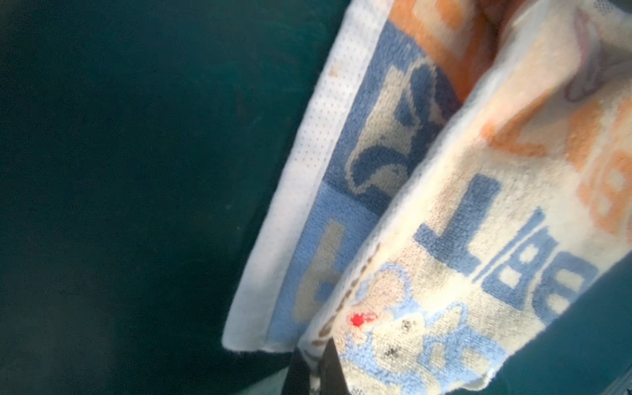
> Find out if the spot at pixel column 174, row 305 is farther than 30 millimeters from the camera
yes
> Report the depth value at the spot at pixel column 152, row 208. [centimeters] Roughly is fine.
7 centimeters
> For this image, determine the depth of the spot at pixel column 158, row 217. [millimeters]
66 millimeters
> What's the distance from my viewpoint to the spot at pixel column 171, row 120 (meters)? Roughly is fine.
0.06 meters
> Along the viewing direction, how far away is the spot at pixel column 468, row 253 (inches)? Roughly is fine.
4 inches
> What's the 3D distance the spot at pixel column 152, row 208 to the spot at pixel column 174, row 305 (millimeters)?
31 millimeters
